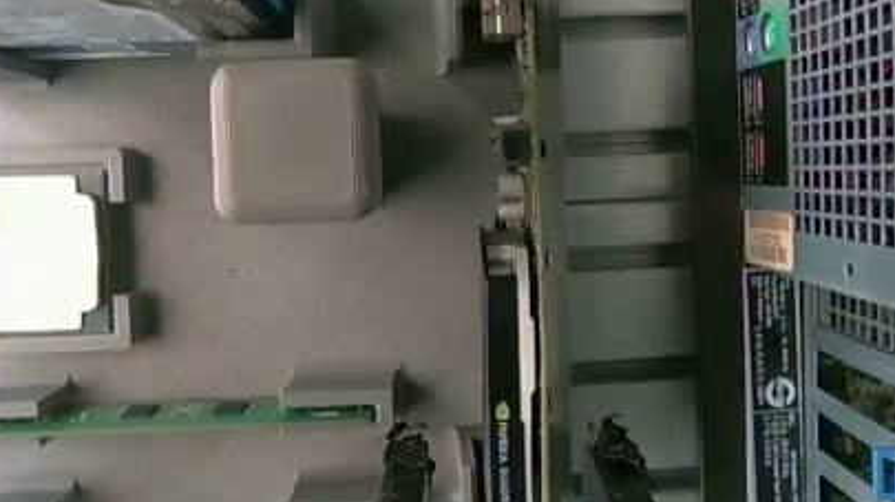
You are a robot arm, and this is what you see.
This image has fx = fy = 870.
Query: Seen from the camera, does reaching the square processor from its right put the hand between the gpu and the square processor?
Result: yes
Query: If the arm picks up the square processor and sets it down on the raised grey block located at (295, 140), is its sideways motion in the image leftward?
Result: no
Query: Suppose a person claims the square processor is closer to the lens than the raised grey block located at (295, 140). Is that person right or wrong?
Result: wrong
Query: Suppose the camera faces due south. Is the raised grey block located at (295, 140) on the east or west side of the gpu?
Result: east
